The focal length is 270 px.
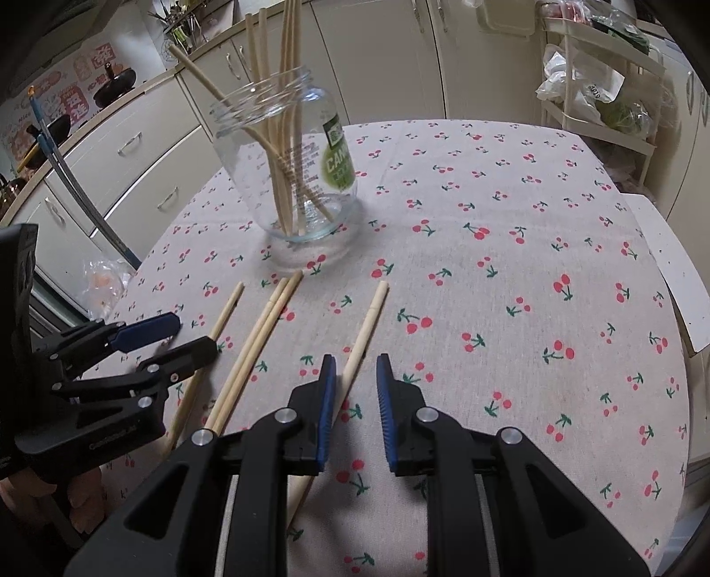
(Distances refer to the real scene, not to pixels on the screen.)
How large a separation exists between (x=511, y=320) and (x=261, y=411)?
0.131 m

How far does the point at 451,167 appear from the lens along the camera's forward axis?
0.197 meters

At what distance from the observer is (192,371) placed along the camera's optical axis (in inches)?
4.86

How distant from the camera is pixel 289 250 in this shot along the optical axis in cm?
18.4

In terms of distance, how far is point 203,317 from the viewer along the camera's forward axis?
0.168m

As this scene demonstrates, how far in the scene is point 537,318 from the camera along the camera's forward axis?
0.113m

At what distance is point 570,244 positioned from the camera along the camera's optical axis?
128 millimetres

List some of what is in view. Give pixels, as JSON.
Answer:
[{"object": "clear glass jar", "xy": [249, 169]}]

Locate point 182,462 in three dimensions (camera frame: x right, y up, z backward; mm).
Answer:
(-46, -44, -51)

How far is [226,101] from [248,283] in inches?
4.65

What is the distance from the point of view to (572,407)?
0.084 m

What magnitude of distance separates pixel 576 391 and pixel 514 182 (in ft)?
0.512

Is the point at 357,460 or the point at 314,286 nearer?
the point at 357,460

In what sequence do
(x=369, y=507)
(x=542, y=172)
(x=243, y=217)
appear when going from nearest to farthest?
(x=369, y=507) < (x=542, y=172) < (x=243, y=217)

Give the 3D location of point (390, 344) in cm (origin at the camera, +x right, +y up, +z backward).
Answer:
(1.6, -2.2, -12.7)

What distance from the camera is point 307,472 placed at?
6.4 cm

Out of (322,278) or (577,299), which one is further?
(322,278)

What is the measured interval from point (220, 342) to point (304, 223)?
0.297ft
